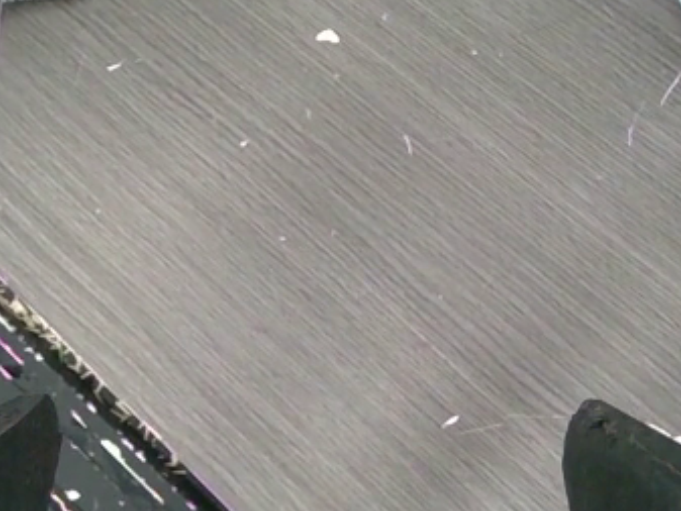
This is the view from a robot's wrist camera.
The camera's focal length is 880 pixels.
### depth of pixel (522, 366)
372 millimeters

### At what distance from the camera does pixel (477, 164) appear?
389 millimeters

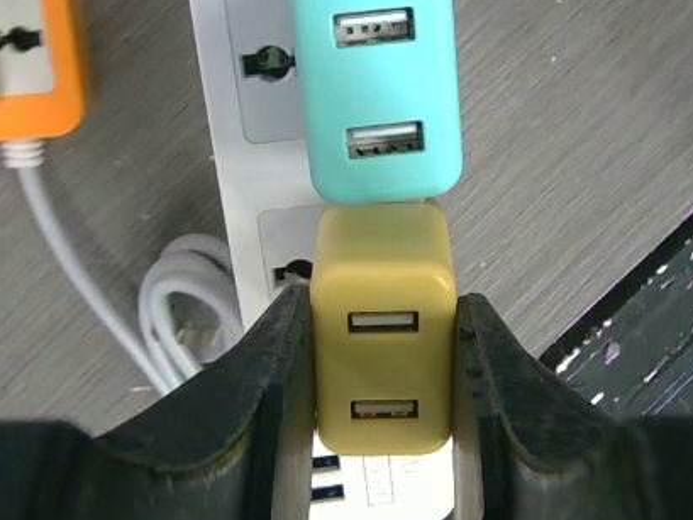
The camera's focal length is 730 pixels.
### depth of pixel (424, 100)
118 millimeters

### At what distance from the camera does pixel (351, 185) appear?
124 millimeters

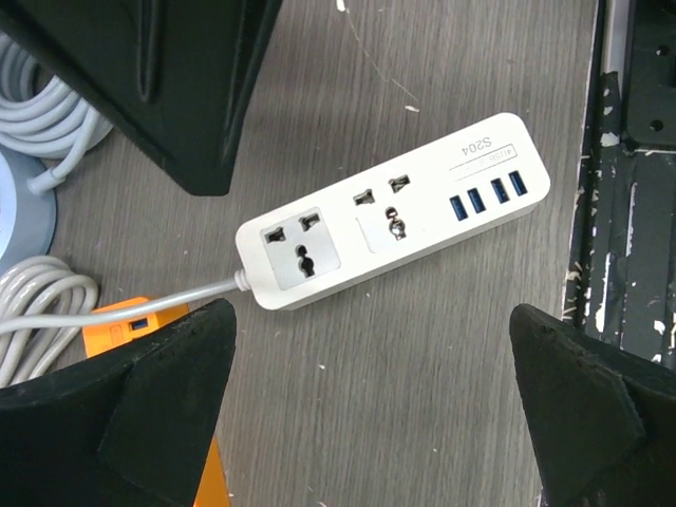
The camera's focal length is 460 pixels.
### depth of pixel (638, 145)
225 millimeters

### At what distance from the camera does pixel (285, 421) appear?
269 millimeters

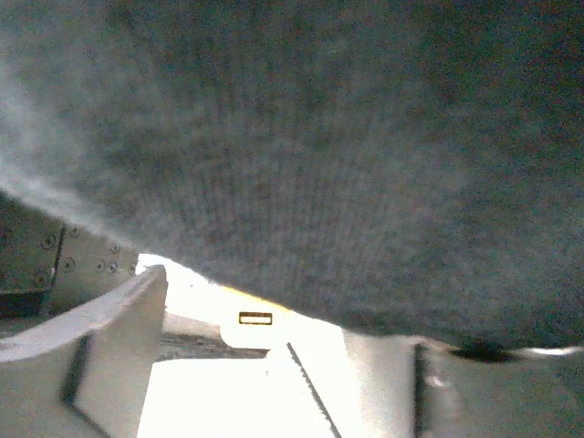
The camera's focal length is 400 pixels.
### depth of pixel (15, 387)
58 millimeters

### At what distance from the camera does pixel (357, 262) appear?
59 millimeters

